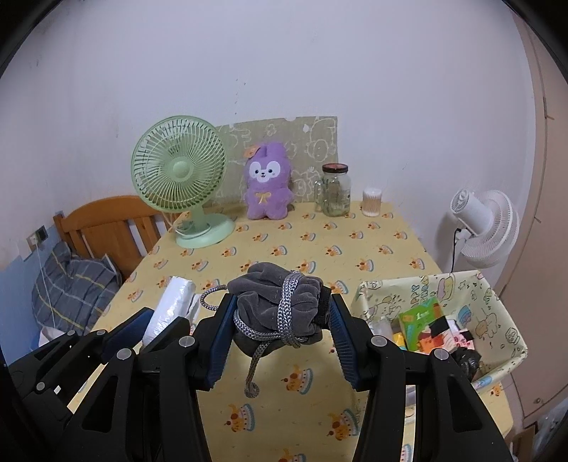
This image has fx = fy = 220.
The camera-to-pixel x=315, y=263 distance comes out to 0.433m.
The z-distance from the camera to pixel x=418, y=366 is 0.063m.
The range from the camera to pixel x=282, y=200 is 0.595m.
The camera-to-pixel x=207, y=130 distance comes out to 0.389m.
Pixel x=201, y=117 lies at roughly 0.566m from the camera.
